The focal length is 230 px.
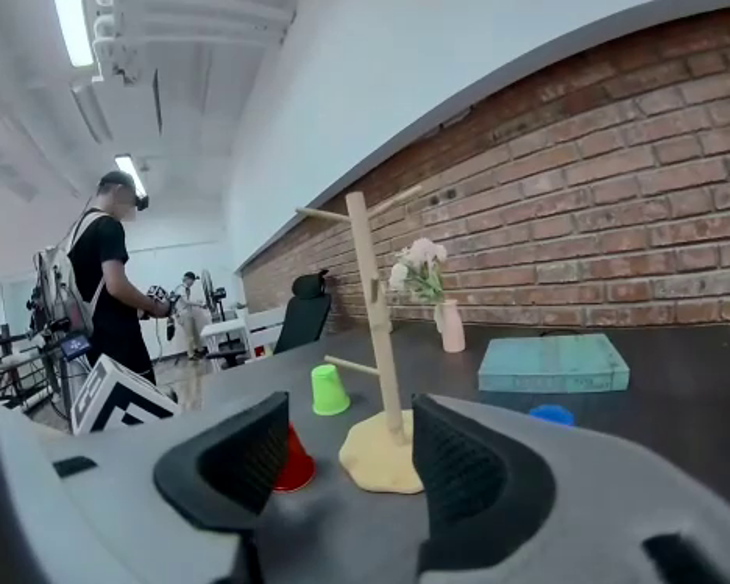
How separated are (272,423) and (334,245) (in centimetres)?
134.3

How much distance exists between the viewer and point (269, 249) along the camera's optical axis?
2.444m

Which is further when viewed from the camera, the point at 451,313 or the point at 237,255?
the point at 237,255

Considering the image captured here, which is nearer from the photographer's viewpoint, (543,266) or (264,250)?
(543,266)

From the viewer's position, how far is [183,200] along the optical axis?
11.518ft

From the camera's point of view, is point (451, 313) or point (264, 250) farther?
point (264, 250)

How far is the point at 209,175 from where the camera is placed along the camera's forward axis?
3.277m

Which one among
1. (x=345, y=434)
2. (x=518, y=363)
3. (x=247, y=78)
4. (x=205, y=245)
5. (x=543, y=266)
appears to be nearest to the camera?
(x=345, y=434)

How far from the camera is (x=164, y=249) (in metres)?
3.363

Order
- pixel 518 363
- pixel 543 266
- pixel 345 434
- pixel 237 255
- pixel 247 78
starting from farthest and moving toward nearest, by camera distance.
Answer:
1. pixel 237 255
2. pixel 247 78
3. pixel 543 266
4. pixel 518 363
5. pixel 345 434

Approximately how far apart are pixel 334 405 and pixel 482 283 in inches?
22.97

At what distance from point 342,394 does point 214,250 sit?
15.066ft

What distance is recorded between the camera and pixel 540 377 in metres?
0.331

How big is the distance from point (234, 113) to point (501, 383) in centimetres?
338.4

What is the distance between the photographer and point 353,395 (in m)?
0.466

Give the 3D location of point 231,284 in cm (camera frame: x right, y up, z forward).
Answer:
(-256.8, 11.7, 410.0)

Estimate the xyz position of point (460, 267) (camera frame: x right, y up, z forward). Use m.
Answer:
(0.329, 0.080, 0.775)

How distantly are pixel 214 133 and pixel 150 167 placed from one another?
1.249 m

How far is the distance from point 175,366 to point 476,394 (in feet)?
14.998

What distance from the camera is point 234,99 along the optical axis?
188.8 cm

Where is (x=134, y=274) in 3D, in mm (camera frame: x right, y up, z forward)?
(-4056, 267, 3047)

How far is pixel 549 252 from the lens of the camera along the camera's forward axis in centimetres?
54.3

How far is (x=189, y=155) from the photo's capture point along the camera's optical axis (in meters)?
2.558
